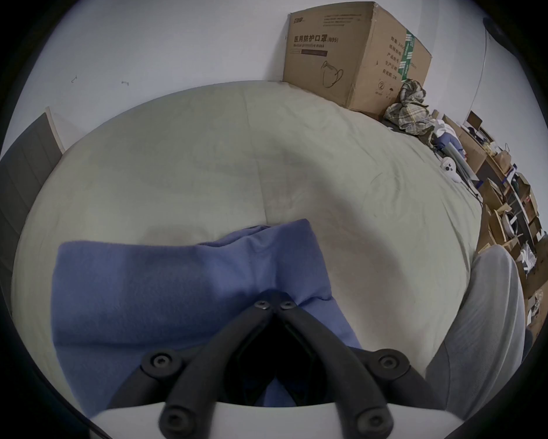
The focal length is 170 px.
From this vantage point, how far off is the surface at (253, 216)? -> 16.7 centimetres
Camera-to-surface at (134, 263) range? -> 10.9 centimetres
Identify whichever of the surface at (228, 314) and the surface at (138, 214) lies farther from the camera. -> the surface at (138, 214)
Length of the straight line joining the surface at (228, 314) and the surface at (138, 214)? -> 15.7 centimetres
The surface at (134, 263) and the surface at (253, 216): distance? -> 12.5 centimetres
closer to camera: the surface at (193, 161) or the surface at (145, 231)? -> the surface at (145, 231)
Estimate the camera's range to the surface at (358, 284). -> 13.5 centimetres
